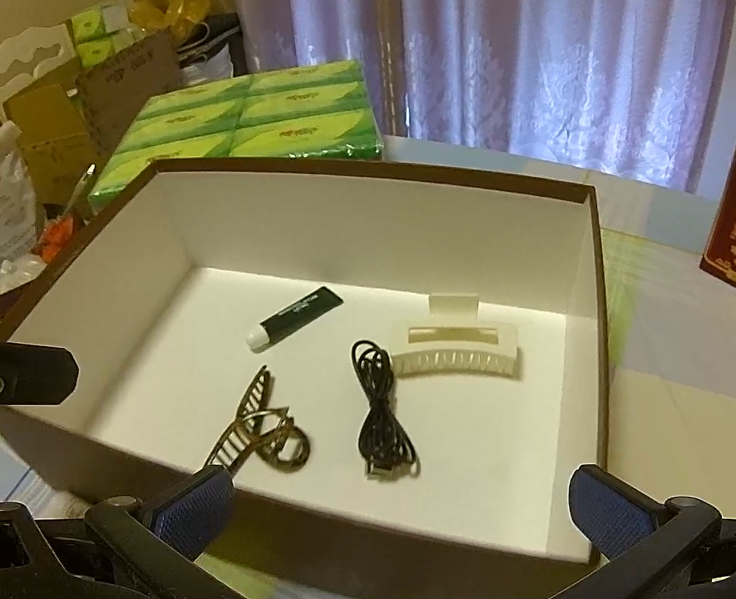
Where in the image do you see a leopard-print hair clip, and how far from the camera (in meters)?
(259, 432), 0.338 meters

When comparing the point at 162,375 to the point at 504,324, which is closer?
the point at 504,324

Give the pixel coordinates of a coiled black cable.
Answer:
[380, 411]

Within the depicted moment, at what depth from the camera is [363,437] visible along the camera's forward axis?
0.314 meters

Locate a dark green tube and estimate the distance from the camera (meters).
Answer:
(298, 315), 0.407 meters

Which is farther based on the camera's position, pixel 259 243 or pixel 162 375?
pixel 259 243

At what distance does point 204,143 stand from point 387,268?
211 millimetres

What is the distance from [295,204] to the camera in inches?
15.59

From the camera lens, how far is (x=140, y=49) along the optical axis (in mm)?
1090

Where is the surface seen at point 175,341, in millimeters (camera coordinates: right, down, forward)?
(-157, 32, 413)

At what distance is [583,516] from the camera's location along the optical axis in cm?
11.5

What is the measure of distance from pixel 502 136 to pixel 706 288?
117.1 centimetres

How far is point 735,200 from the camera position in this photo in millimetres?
356

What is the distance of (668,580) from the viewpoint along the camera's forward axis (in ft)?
0.203

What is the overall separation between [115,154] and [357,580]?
449mm

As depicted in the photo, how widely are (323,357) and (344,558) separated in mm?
194

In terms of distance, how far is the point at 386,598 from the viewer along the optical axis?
0.769 ft

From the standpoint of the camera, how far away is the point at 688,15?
982 mm

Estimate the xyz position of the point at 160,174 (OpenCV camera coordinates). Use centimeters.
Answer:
(-17.2, -10.5, 40.9)

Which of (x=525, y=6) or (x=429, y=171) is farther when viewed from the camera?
(x=525, y=6)
